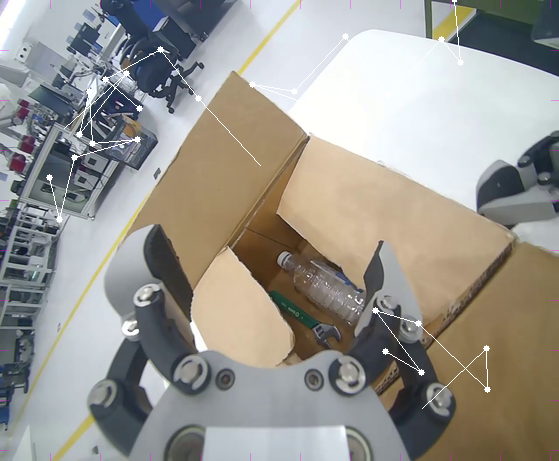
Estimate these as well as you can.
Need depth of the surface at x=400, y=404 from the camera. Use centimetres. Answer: 6.9
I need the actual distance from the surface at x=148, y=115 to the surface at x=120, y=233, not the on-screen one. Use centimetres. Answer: 191.0
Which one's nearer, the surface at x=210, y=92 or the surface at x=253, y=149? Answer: surface at x=253, y=149
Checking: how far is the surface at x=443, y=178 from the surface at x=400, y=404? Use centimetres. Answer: 36.9
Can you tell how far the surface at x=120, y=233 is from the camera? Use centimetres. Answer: 237.5
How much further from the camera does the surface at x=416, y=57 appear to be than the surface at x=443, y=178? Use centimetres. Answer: 7.3
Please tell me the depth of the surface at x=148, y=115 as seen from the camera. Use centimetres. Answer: 304.5
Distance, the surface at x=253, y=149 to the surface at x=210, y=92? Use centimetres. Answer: 245.1
